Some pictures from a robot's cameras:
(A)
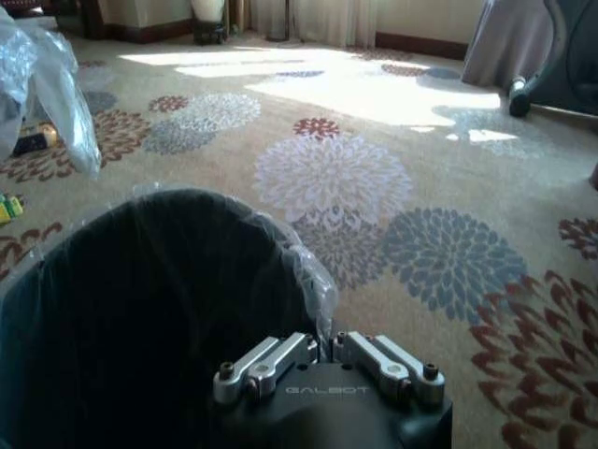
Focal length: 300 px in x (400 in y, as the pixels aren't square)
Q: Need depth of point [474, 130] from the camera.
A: ~4.6 ft
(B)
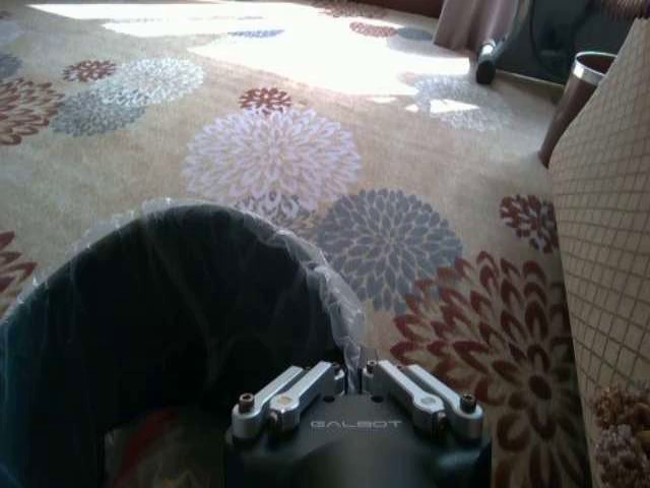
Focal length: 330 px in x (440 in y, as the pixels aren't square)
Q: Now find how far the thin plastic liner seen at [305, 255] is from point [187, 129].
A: ~3.6 ft
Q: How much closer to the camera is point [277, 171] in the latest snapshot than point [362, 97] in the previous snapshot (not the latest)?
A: 2.2 ft
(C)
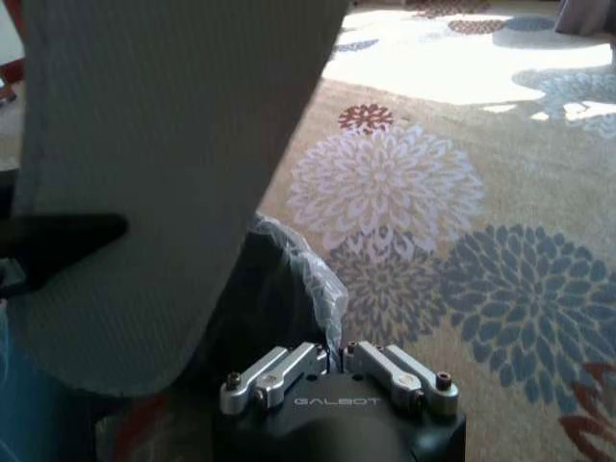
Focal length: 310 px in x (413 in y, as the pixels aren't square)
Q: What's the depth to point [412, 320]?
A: ~2.1 ft
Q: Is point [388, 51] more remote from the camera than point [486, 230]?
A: Yes
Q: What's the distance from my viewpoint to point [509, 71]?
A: ~4.4 ft
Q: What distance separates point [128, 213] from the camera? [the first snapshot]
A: ~0.7 ft
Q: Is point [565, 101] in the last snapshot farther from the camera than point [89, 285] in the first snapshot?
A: Yes
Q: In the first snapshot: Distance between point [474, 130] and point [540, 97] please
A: ~1.7 ft
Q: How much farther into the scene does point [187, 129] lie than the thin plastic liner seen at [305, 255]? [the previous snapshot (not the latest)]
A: ~3.0 ft
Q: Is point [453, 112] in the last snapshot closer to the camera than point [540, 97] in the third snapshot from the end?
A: Yes
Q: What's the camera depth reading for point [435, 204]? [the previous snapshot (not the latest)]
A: ~3.1 ft
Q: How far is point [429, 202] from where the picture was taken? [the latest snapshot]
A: ~2.8 ft
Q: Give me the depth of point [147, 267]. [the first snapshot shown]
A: ~0.8 ft
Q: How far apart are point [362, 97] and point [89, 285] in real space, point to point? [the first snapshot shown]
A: ~5.4 ft
